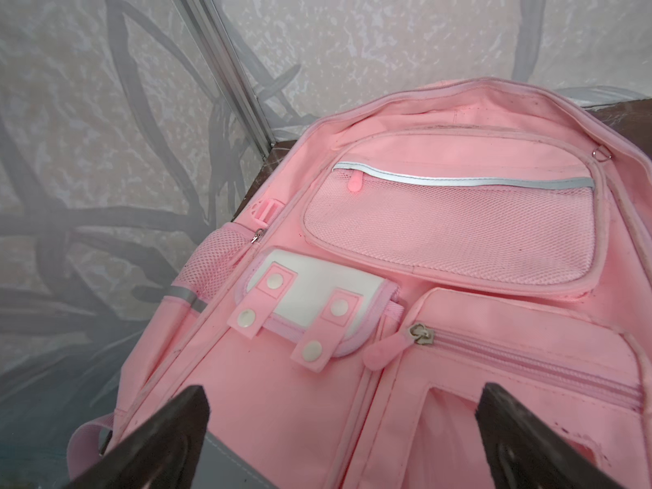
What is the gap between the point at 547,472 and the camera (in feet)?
0.199

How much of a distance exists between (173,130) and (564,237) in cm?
41.6

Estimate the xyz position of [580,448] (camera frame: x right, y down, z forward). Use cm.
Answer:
(10.4, 7.8, 10.6)

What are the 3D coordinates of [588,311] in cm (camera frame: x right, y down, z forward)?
(14.6, 3.5, 14.4)

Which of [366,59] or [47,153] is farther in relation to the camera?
[366,59]

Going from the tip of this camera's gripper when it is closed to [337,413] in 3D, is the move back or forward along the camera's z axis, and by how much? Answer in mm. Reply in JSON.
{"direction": "forward", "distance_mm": 52}

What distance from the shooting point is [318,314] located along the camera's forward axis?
18.9 centimetres

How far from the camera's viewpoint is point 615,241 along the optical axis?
0.519 ft

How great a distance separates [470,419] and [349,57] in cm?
40.0

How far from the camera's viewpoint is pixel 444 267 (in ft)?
0.596

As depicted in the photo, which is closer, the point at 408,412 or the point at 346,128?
the point at 408,412

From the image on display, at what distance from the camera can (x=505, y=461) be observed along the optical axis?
0.256ft

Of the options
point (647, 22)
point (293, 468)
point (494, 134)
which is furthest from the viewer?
point (647, 22)

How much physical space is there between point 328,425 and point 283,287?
0.312ft

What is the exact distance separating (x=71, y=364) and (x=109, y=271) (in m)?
0.086

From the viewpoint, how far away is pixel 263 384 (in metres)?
0.170

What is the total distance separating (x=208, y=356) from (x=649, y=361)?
0.242 m

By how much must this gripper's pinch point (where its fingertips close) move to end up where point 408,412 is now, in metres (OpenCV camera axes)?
(0.036, 0.030, 0.042)

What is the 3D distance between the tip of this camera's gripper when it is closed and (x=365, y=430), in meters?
0.059

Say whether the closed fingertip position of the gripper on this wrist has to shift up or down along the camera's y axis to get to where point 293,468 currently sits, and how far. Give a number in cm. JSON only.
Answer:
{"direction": "down", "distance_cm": 5.4}

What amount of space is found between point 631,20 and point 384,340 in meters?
0.408

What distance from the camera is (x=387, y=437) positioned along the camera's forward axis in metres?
0.133

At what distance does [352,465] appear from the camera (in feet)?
0.428

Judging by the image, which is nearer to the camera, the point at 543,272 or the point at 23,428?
the point at 543,272

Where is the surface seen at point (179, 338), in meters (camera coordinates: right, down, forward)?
(-0.112, 0.067, 0.219)

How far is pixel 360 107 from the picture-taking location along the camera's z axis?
300 mm

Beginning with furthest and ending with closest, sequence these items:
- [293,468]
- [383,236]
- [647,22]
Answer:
[647,22]
[383,236]
[293,468]
